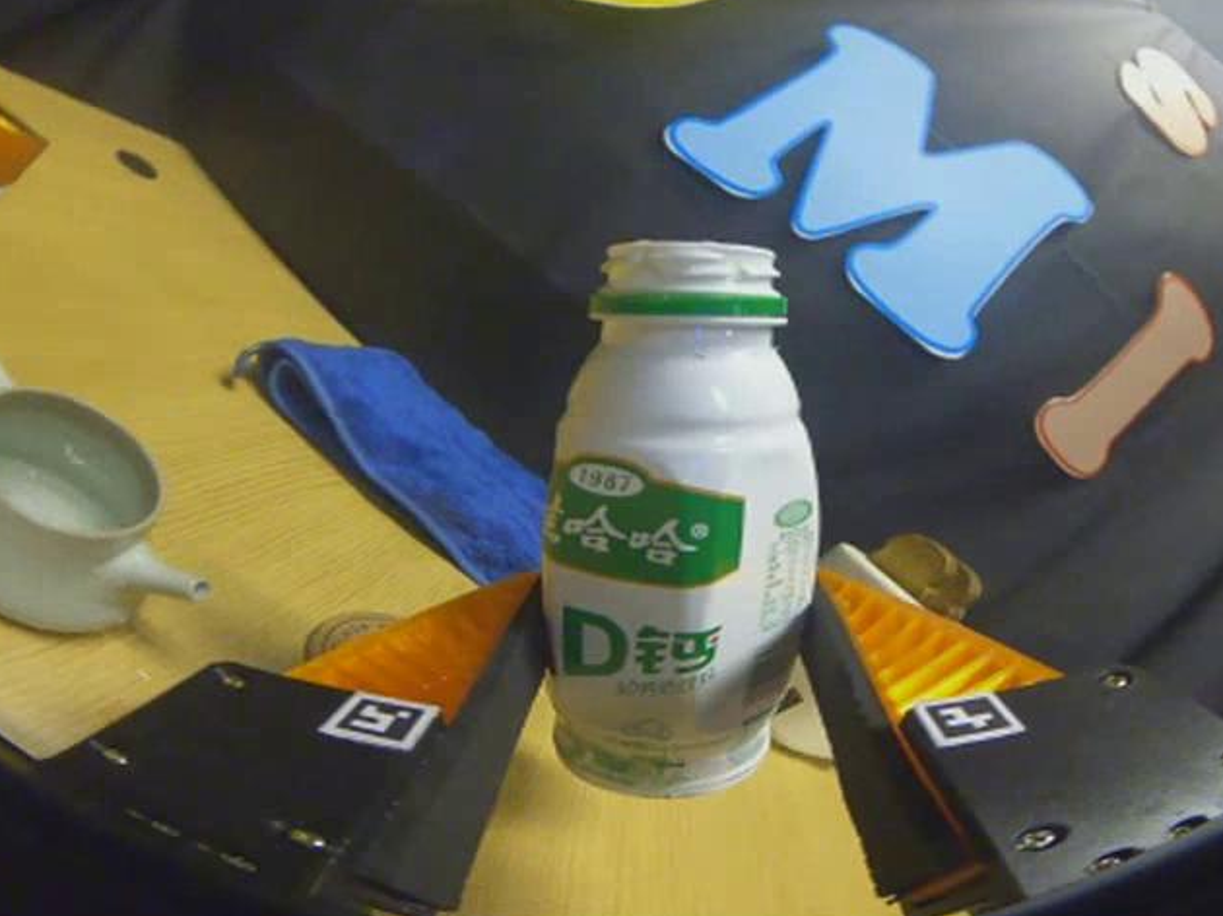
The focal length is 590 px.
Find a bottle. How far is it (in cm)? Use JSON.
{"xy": [680, 491], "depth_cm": 10.1}
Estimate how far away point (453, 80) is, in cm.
45.1
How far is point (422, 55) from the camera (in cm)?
44.4
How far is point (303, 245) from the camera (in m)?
0.490
